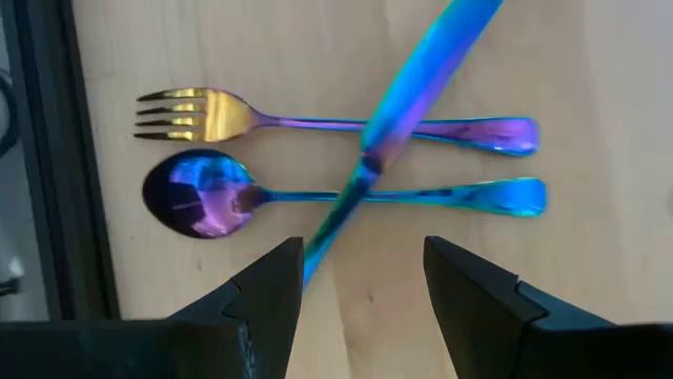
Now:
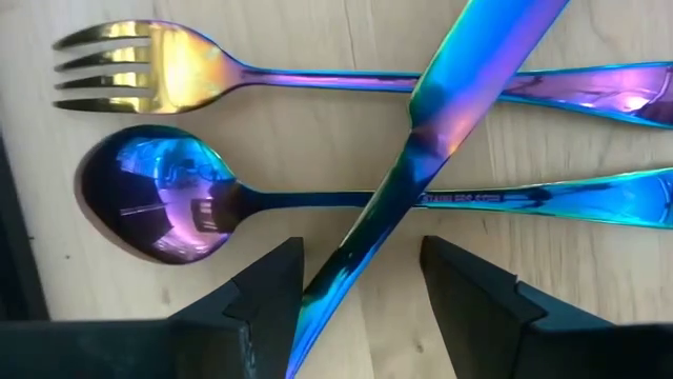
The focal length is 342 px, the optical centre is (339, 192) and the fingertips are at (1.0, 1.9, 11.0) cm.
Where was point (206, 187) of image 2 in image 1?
[232, 189]
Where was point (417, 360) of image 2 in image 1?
[369, 308]
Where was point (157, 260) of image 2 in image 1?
[194, 237]
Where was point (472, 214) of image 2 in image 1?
[403, 205]
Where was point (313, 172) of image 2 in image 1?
[304, 179]
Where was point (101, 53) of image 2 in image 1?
[169, 105]
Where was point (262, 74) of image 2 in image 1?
[273, 119]
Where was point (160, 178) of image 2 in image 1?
[199, 184]
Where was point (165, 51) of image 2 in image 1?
[216, 106]
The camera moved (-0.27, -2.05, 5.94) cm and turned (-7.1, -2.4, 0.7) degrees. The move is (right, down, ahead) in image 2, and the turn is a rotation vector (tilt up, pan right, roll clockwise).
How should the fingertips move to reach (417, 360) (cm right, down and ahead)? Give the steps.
Match in image 1: (369, 308)
Lens distortion: small
Corrected for the turn = (369, 308) rotated by (7.1, 2.4, -0.7) degrees = (383, 262)
Parallax in y = 262 - 360 = -98 px
Pixels from centre = 262 - 192 = 70 px
Depth = (focal length · move down - pixels from centre · move ahead) / parallax = (342 · (-2.05) - 70 · 5.94) / (-98) = (-701.1 - 415.8) / (-98) = -1116.9 / (-98) = 11.4 cm
Right of the camera = (x - centre x) · depth / focal length = (417 - 339) · 11.4 / 342 = 2.6 cm
Down from the camera = (y - centre y) · depth / focal length = (360 - 192) · 11.4 / 342 = 5.6 cm
Offset = (right, down, depth) - fingertips = (2.6, 5.6, 11.4) - (1.0, 1.9, 11.0) = (1.6, 3.7, 0.4) cm
If I closed now, would that point be between the fingertips? no
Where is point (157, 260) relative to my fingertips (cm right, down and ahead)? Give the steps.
Match in image 1: (194, 237)
Lens distortion: small
Corrected for the turn = (194, 237) rotated by (7.1, 2.4, -0.7) degrees = (212, 196)
Parallax in y = 196 - 260 = -64 px
Pixels from centre = 196 - 192 = 4 px
Depth = (focal length · move down - pixels from centre · move ahead) / parallax = (342 · (-2.05) - 4 · 5.94) / (-64) = (-701.1 - 23.76) / (-64) = -724.86 / (-64) = 11.3 cm
Right of the camera = (x - centre x) · depth / focal length = (157 - 339) · 11.3 / 342 = -6.0 cm
Down from the camera = (y - centre y) · depth / focal length = (260 - 192) · 11.3 / 342 = 2.2 cm
Offset = (right, down, depth) - fingertips = (-6.0, 2.2, 11.3) - (1.0, 1.9, 11.0) = (-7.0, 0.3, 0.3) cm
If I closed now, would that point be between the fingertips? no
